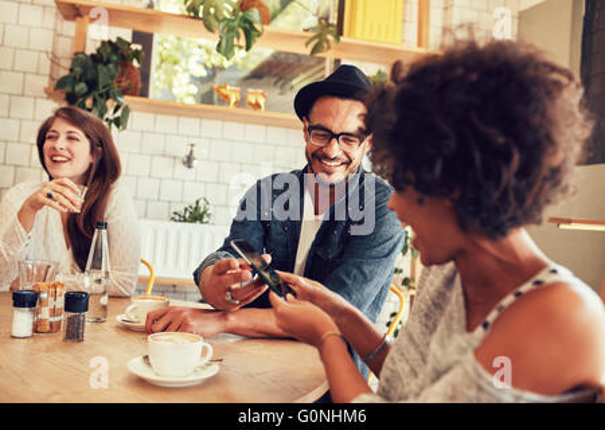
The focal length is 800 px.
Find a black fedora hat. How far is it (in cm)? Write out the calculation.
Position in the image: (332, 86)
Edge pixels: (295, 104), (365, 75)
Apparent size = √((365 - 295)² + (104 - 75)²) = 76 px
True size ≈ 19.7 cm
Distance = focal length · true size / apparent size = 800 · 19.7 / 76 = 207.4 cm
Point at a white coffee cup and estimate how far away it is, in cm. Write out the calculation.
Position in the image: (176, 352)
Edge pixels: (149, 354), (211, 352)
Apparent size = √((211 - 149)² + (354 - 352)²) = 62 px
True size ≈ 10.9 cm
Distance = focal length · true size / apparent size = 800 · 10.9 / 62 = 140.6 cm
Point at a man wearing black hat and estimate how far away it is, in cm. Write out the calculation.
Position in the image: (305, 222)
Edge pixels: (230, 332), (367, 79)
Apparent size = √((367 - 230)² + (332 - 79)²) = 288 px
True size ≈ 74.5 cm
Distance = focal length · true size / apparent size = 800 · 74.5 / 288 = 206.9 cm
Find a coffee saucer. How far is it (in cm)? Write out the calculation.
Position in the image: (171, 382)
Edge pixels: (128, 368), (215, 374)
Apparent size = √((215 - 128)² + (374 - 368)²) = 87 px
True size ≈ 15.7 cm
Distance = focal length · true size / apparent size = 800 · 15.7 / 87 = 144.4 cm
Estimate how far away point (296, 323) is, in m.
1.498
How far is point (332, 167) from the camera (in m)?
2.081
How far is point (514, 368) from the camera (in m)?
1.215
